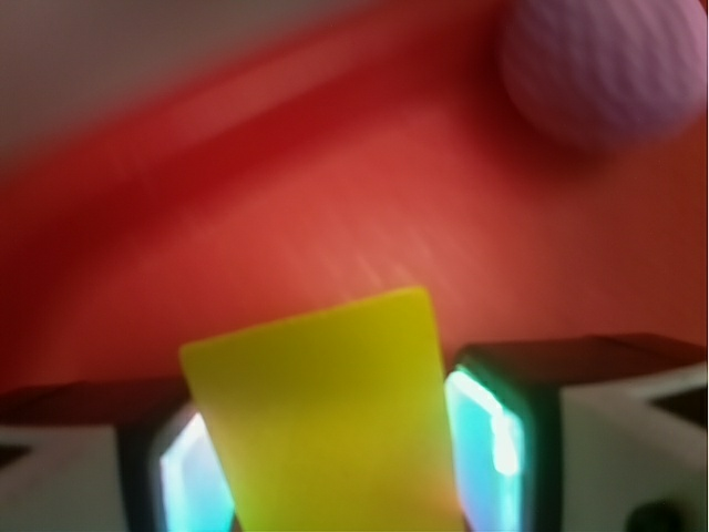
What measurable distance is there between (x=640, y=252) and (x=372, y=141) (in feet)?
0.235

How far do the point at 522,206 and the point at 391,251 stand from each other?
0.108 ft

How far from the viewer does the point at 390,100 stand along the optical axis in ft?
0.270

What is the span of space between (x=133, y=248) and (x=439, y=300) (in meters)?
0.066

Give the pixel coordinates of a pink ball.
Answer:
[609, 67]

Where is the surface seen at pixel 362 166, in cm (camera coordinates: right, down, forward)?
(0.6, -2.3, 8.1)

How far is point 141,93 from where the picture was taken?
7.7 cm

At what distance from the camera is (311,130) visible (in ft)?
0.262

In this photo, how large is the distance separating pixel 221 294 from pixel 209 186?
0.023 meters

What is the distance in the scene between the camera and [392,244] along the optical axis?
3.16 inches

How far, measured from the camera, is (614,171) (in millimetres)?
86

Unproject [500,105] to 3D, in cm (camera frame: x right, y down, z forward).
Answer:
(3.9, -3.9, 8.4)

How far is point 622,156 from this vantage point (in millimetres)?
86

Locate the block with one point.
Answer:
(327, 416)

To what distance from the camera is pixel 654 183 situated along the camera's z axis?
0.087 metres

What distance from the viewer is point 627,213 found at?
3.37 inches
